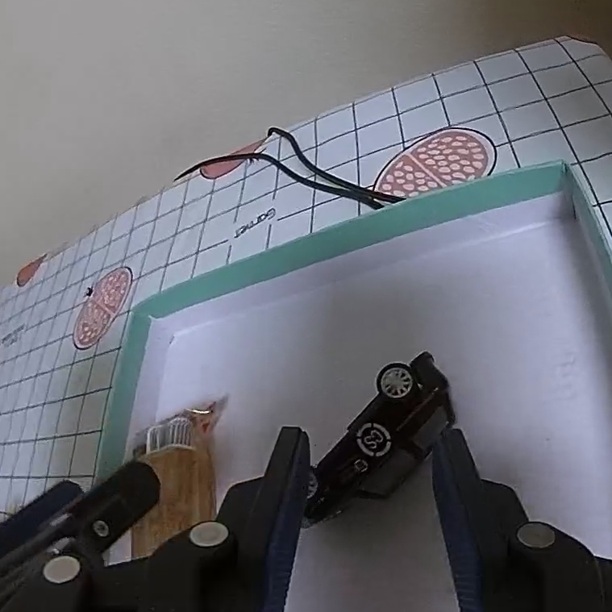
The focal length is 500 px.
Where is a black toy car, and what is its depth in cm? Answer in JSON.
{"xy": [397, 428], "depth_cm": 15.1}
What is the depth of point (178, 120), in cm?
41.3
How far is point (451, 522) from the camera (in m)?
0.092
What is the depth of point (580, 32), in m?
0.329
